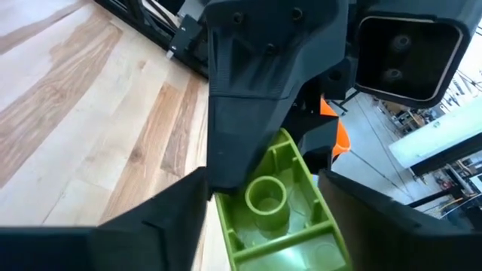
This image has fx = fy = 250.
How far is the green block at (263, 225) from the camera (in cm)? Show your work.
Actual size ≈ 3.4 cm
Edges: (226, 244), (322, 196)
Size in pixels = √((322 − 226)² + (244 − 196)²) = 107 px
Distance from the camera = focal length × actual size ÷ size in pixels = 250 × 3.4 ÷ 107 = 7.9 cm
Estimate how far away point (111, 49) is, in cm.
41.6
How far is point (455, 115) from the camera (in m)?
4.206
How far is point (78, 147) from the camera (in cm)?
28.5
